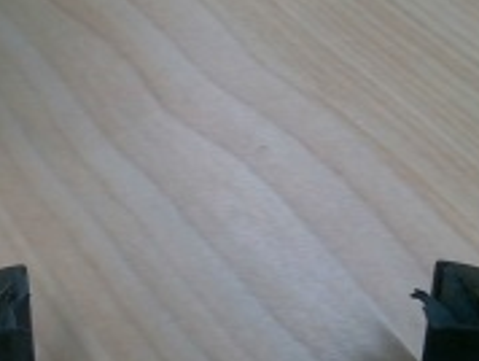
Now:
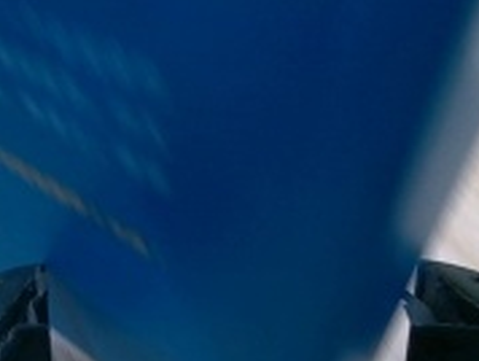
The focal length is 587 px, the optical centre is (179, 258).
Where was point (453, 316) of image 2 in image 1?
on the gripper
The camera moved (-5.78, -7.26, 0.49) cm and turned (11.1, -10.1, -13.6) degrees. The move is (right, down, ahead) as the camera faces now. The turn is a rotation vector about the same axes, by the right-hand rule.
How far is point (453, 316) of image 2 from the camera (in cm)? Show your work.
Same point in image 1: it moves with the camera, so can't triangulate
Depth by eye ≈ 8.4 cm
